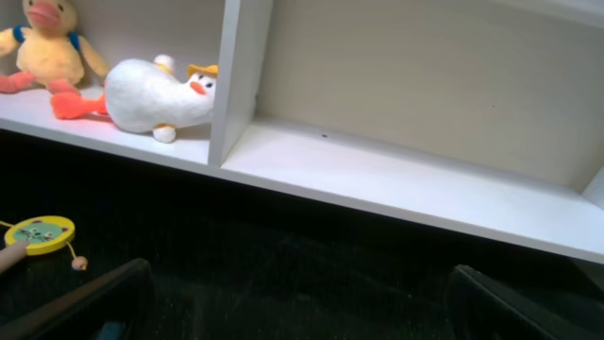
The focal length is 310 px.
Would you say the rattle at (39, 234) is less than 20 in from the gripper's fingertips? Yes
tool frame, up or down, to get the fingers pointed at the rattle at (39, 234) Down
